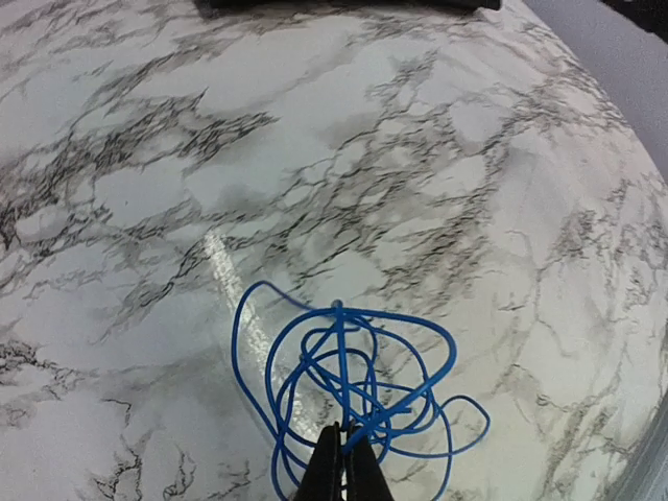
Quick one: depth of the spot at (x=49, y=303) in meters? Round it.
0.14 m.
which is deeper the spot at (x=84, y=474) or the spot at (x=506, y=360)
The spot at (x=506, y=360).
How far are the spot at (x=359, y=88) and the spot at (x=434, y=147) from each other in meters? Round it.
0.07 m.
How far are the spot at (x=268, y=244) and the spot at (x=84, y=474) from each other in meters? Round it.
0.16 m.
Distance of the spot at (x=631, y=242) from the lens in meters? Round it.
0.29 m.
